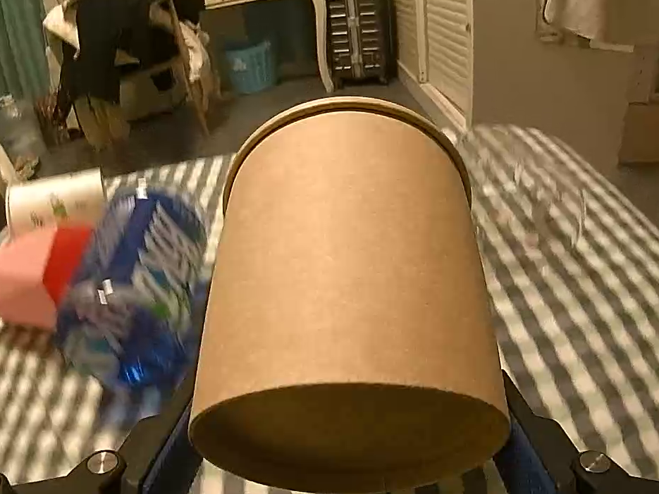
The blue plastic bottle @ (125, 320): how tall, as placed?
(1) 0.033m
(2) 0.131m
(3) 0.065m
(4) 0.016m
(3)
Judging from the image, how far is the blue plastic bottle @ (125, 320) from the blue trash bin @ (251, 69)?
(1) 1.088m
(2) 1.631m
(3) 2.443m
(3)
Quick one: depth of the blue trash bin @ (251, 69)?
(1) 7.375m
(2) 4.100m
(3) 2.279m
(3)
